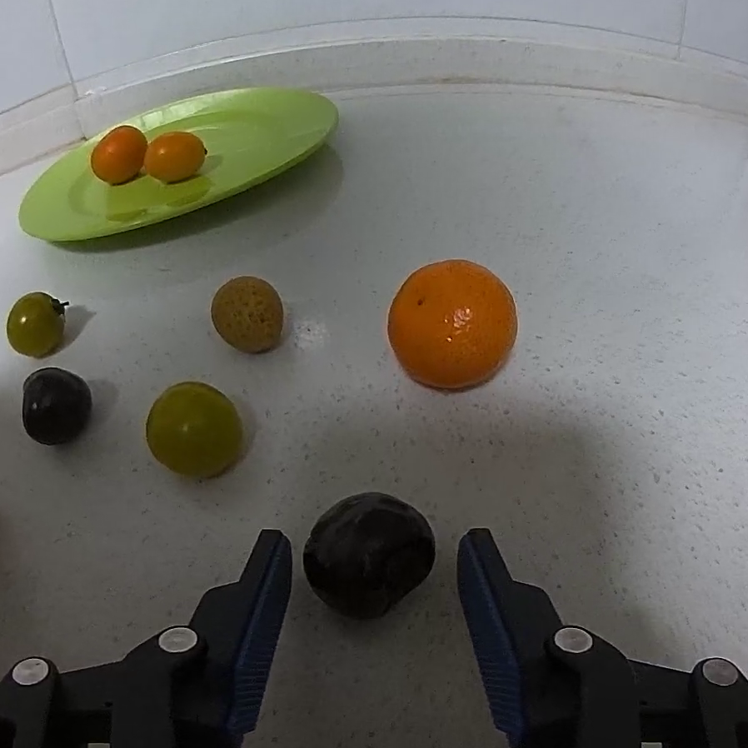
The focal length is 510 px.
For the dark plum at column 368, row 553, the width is 3.0cm.
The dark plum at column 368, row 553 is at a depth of 10.6cm.
